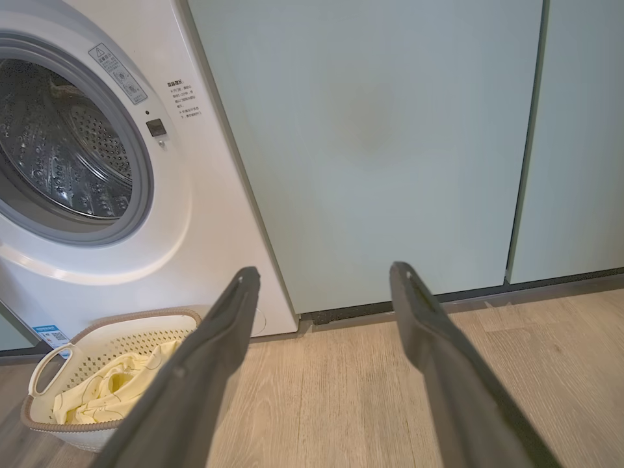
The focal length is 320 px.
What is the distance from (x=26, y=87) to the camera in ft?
1.530

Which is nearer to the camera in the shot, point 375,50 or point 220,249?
point 375,50

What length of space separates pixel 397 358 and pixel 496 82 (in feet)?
1.598

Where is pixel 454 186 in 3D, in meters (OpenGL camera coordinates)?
(0.218, 0.071, -0.475)

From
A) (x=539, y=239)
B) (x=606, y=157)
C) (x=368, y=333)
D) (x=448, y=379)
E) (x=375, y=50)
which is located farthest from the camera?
(x=368, y=333)

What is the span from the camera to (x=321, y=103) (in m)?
0.416

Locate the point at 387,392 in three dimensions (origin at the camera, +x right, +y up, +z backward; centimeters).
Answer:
(13.2, -27.8, -54.6)

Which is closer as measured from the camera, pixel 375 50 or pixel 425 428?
pixel 375 50

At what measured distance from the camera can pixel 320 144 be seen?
446 mm

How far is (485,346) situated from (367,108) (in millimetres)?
483

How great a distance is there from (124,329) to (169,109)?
470mm

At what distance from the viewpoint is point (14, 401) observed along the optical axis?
733 mm

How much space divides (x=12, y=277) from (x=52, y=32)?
47.8 centimetres

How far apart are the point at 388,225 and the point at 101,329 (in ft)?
1.985

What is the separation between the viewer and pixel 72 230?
573 millimetres

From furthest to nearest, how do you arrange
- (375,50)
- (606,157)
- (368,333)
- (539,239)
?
1. (368,333)
2. (539,239)
3. (606,157)
4. (375,50)

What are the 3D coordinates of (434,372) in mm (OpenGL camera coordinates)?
(30, -34, -76)

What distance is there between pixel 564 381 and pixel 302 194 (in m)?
0.524

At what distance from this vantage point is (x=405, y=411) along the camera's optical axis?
51.3 centimetres

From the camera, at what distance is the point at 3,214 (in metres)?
0.548

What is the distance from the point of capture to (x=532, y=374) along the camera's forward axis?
0.513 m

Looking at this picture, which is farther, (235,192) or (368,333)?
(368,333)

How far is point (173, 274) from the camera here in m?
0.591
